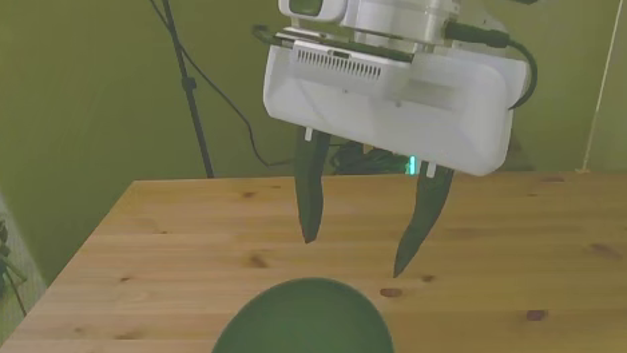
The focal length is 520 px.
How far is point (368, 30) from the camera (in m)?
0.360
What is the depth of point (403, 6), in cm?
33.7
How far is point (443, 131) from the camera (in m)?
0.361
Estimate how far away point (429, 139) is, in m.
0.367
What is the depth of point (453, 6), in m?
0.354
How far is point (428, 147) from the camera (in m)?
0.369
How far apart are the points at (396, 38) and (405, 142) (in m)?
0.072
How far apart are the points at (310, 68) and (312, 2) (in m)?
0.049
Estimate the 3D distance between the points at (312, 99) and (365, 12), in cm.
8.7
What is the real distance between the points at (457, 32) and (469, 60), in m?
0.027
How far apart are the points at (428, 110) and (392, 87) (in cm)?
3.2
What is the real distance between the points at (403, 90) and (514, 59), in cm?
7.8
